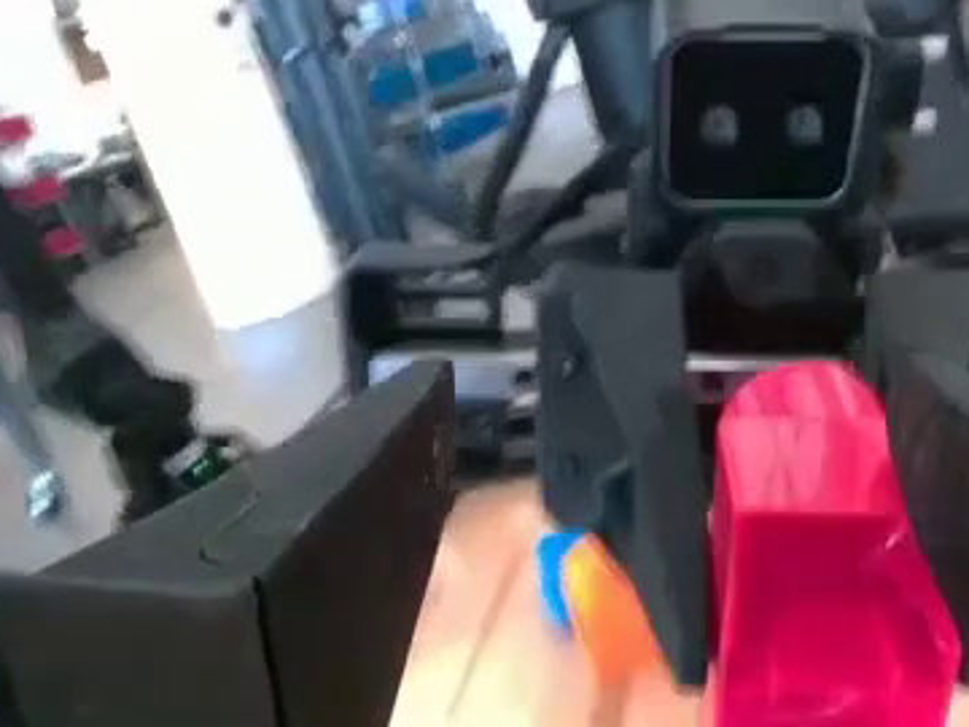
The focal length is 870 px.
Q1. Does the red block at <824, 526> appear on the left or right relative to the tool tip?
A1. right

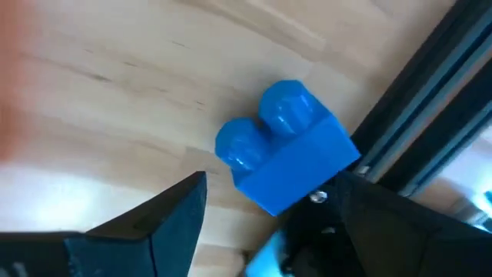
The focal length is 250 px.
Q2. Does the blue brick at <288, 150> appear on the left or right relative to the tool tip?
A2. right

